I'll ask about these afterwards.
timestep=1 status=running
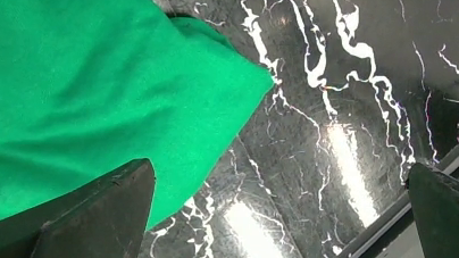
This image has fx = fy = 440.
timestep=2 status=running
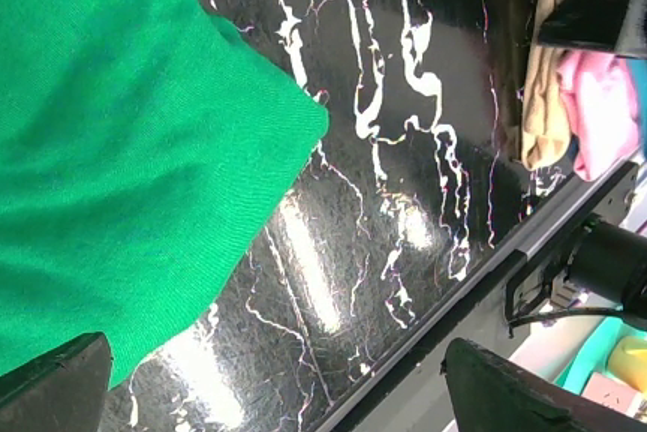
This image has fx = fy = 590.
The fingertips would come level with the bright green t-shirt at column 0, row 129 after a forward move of 2 in.
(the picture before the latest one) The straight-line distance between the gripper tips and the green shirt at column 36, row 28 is 5 in.
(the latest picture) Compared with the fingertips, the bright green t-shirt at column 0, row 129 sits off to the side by 3 in left.
